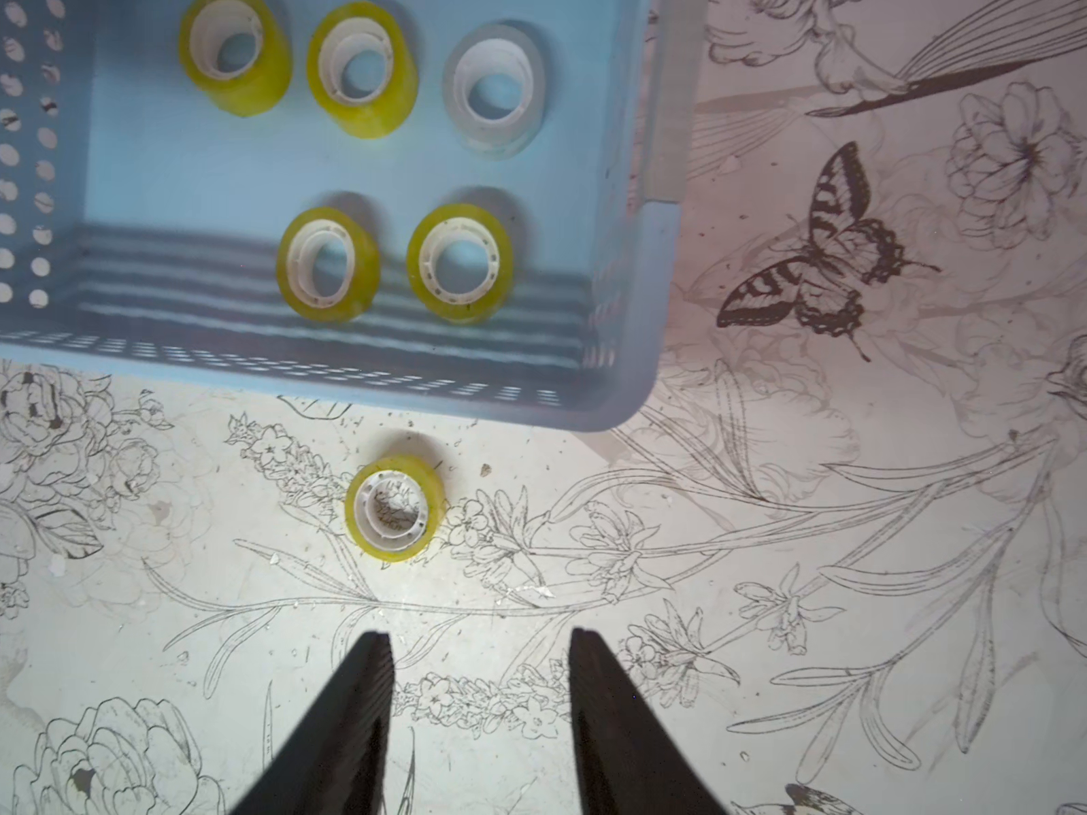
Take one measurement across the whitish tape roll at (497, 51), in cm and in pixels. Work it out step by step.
Actual size ≈ 4.6 cm
Edge pixels: (443, 91), (545, 91)
Size in the image = 545 − 443 = 102 px
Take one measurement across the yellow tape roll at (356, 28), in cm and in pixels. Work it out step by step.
Actual size ≈ 4.8 cm
Edge pixels: (312, 92), (409, 52)
Size in the image = √((409 − 312)² + (92 − 52)²) = 105 px
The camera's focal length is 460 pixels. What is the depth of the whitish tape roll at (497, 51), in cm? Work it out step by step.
Distance = focal length × actual size / size in the image = 460 × 4.6 / 102 = 20.7 cm
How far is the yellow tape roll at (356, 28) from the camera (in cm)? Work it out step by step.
Distance = focal length × actual size / size in the image = 460 × 4.8 / 105 = 21.0 cm
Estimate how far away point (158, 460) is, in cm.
24.9
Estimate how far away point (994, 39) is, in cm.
19.5
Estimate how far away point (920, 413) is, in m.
0.203
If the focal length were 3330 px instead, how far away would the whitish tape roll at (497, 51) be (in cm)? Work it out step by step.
Distance = focal length × actual size / size in the image = 3330 × 4.6 / 102 = 150.2 cm
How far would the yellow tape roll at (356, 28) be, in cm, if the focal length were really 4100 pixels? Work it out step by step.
Distance = focal length × actual size / size in the image = 4100 × 4.8 / 105 = 187.4 cm
